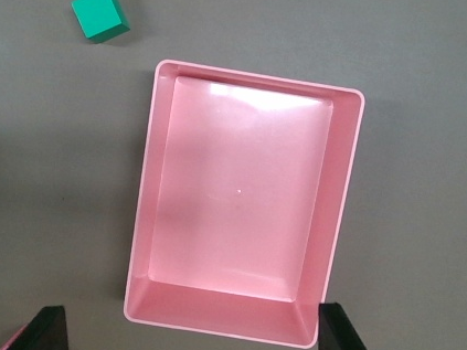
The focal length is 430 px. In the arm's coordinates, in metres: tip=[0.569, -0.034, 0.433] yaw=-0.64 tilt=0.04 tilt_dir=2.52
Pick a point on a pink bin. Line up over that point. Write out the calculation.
Pink bin: at (146, 208)
Spot straight below the gripper: (223, 161)
Error right in the image: about -0.097 m
Error up in the image: about -0.052 m
Image right, in the arm's axes = (cos(yaw), sin(yaw)) = (cos(-0.64), sin(-0.64)) = (0.802, -0.597)
Image up, in the arm's axes = (-sin(yaw), cos(yaw)) = (0.597, 0.802)
Move = error right * image right + error up * image up = -0.097 * (0.802, -0.597) + (-0.052) * (0.597, 0.802) = (-0.109, 0.016) m
Goal = tip + move = (0.569, -0.034) + (-0.109, 0.016) = (0.460, -0.018) m
Distance to move = sqrt((-0.109)^2 + 0.016^2) = 0.110 m
Already lined up (within 0.02 m)? 0.110 >= 0.02, so no
